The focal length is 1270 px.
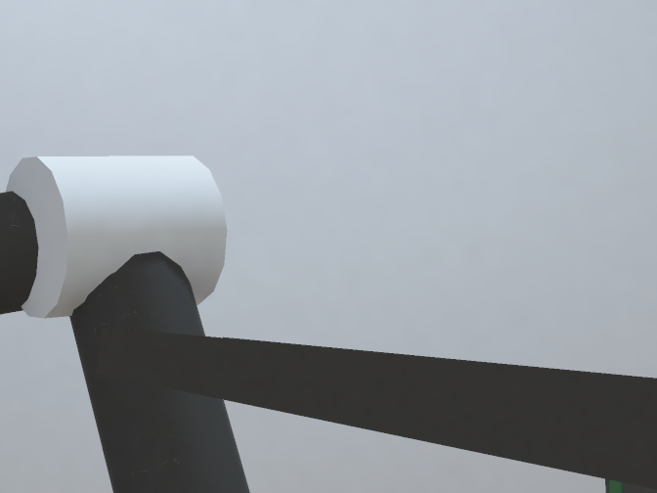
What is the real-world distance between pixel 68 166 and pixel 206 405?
0.105 metres

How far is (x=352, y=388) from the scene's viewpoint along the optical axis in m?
0.256

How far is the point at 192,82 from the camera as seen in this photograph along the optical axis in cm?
293.6

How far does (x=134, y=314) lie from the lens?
48.0 centimetres

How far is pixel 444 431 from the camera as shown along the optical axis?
0.813 feet

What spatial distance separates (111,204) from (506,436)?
0.891ft

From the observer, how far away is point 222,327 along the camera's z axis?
2974 mm

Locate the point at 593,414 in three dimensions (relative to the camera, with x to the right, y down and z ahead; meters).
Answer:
(0.050, 0.031, 0.238)

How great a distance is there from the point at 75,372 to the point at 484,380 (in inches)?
104.56

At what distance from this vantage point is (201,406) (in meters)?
0.473

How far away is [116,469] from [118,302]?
6.2 centimetres

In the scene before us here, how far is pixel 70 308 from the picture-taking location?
490mm

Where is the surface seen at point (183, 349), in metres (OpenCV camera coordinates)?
(-0.031, 0.022, 0.270)

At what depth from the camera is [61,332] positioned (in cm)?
280.9

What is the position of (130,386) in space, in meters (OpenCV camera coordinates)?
(-0.073, 0.052, 0.471)

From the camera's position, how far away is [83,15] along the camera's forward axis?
282.4 cm

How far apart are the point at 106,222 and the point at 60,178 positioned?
0.077 feet
